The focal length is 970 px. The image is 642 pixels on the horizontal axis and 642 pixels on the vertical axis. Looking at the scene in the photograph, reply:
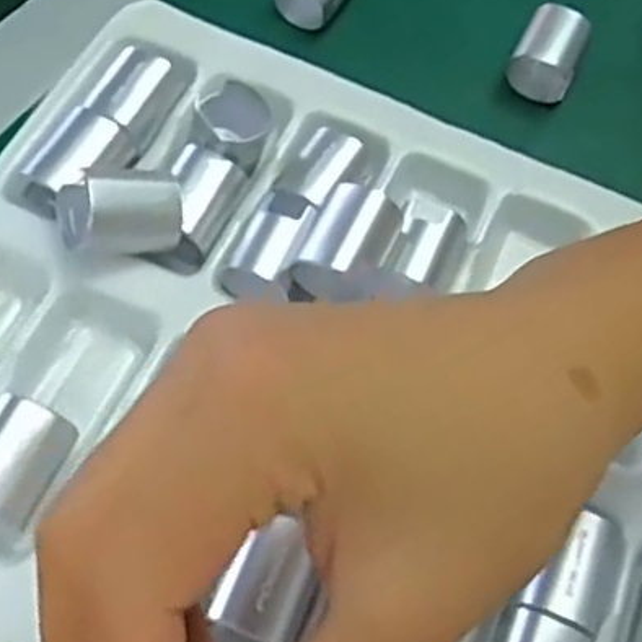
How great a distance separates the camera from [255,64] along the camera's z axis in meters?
0.41

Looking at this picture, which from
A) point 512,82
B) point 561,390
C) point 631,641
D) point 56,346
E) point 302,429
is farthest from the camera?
point 512,82

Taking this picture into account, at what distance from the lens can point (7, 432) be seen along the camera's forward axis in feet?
1.07

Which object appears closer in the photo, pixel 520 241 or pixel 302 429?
pixel 302 429

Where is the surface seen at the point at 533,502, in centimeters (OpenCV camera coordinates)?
(4.6, 3.9, 21.1)

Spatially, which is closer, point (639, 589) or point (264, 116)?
point (639, 589)

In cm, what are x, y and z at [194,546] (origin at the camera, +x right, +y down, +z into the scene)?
(-2.2, 4.0, 18.4)

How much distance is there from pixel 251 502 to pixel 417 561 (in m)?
0.04

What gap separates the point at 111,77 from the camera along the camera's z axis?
38.5 centimetres

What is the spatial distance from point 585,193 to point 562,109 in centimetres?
5.8

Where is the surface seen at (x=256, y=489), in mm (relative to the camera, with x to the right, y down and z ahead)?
(-11, 30, 185)

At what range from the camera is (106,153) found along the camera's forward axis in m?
0.37

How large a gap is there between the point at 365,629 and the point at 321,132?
228 millimetres

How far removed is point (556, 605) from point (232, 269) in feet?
0.52

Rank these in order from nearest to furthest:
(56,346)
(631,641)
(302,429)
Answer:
(302,429) → (631,641) → (56,346)

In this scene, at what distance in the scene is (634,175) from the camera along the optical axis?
423 mm

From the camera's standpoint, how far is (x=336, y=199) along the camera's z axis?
35.9 centimetres

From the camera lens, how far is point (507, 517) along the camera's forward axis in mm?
209

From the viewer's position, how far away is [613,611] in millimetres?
326

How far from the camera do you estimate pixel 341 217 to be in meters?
0.35

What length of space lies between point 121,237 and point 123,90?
0.227ft

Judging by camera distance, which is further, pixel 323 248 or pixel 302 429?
pixel 323 248

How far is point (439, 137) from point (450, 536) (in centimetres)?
22.7
